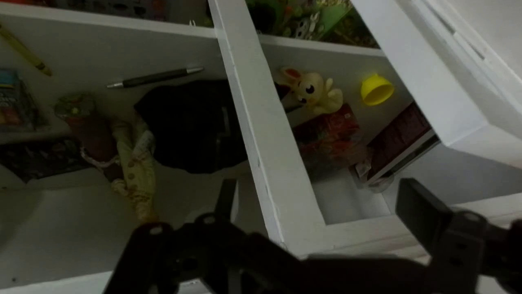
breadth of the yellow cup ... 5.3 cm
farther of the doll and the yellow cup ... The yellow cup
